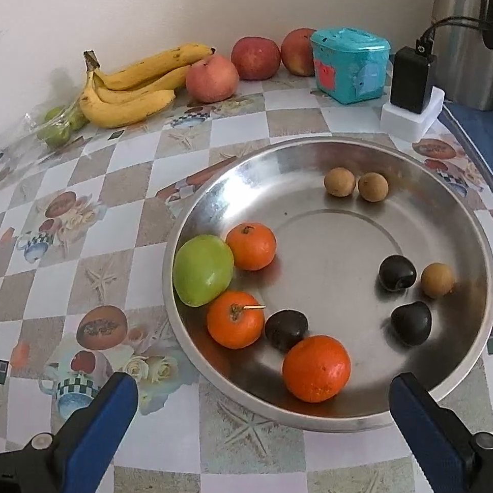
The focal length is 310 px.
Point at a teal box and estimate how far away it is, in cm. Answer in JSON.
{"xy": [349, 65], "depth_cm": 27.9}
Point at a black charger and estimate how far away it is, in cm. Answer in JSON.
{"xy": [412, 73], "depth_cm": 22.7}
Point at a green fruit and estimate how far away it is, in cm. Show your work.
Position in the image: (203, 270)
Edges: (174, 287), (230, 250)
Apparent size = sqrt((230 - 174)**2 + (287 - 250)**2) = 67 px
Actual size ~ 4.4 cm
Depth = focal length * actual size / apparent size = 310 * 4.4 / 67 = 20.4 cm
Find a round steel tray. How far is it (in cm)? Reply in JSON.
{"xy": [456, 203], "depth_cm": 20.2}
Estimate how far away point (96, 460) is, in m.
0.071
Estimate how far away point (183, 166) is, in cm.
30.7
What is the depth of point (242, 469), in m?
0.169
